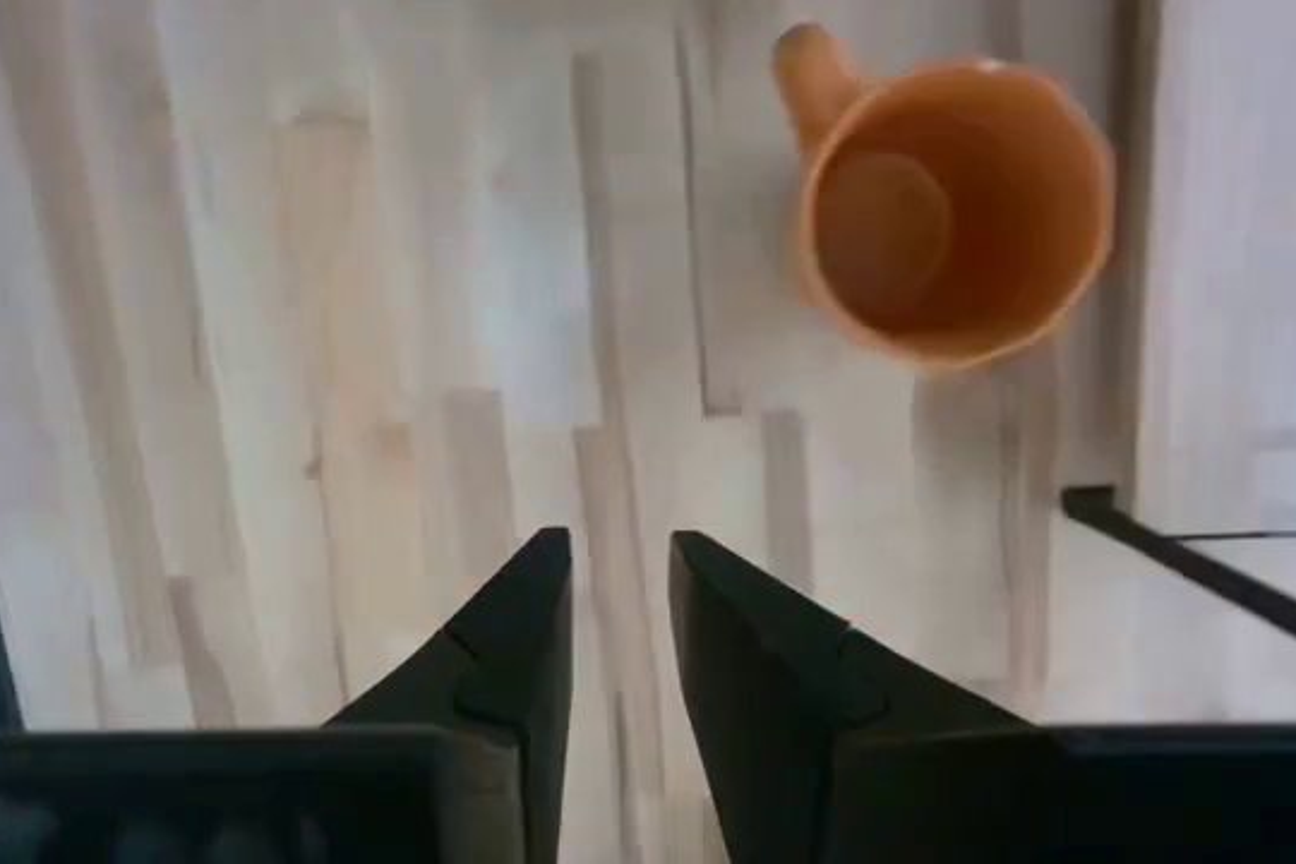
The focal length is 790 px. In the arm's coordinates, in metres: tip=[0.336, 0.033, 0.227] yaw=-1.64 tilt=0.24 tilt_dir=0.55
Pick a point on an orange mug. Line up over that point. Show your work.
Orange mug: at (954, 217)
Spot straight below the gripper: (668, 386)
Error right in the image ≈ 0.111 m
Error up in the image ≈ 0.070 m
Image right, in the arm's axes = (cos(yaw), sin(yaw)) = (cos(-1.64), sin(-1.64)) = (-0.069, -0.998)
Image up, in the arm's axes = (-sin(yaw), cos(yaw)) = (0.998, -0.069)
Move = error right × image right + error up × image up = 0.111 × (-0.069, -0.998) + 0.070 × (0.998, -0.069) = (0.062, -0.116) m
Target = tip + move = (0.336, 0.033) + (0.062, -0.116) = (0.398, -0.083) m
Distance to move = √(0.062² + (-0.116)²) = 0.132 m
Lined up before moving (within 0.02 m)? 0.132 ≥ 0.02, so no
